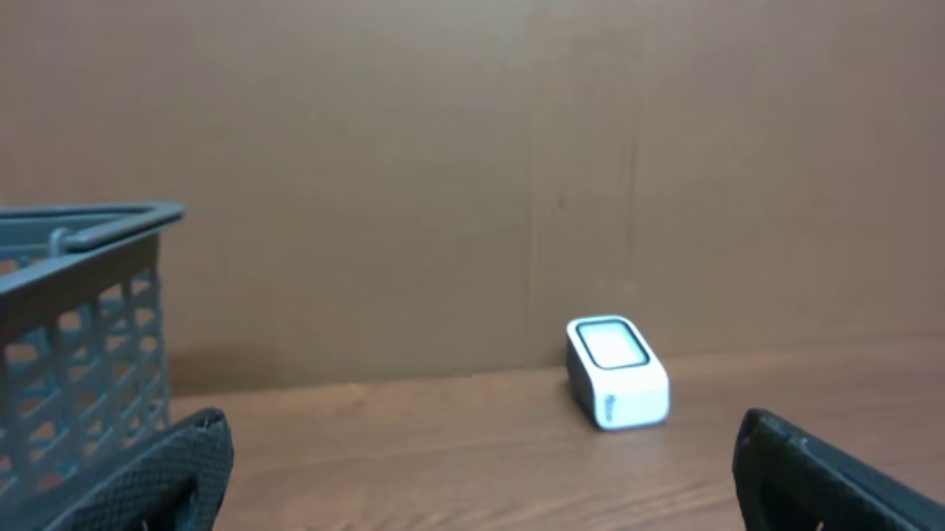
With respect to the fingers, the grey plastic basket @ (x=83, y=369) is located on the left.
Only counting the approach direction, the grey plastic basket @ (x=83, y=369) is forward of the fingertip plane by 13.8 centimeters.
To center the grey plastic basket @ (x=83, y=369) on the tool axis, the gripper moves 21.5 centimeters left and 9.3 centimeters down.
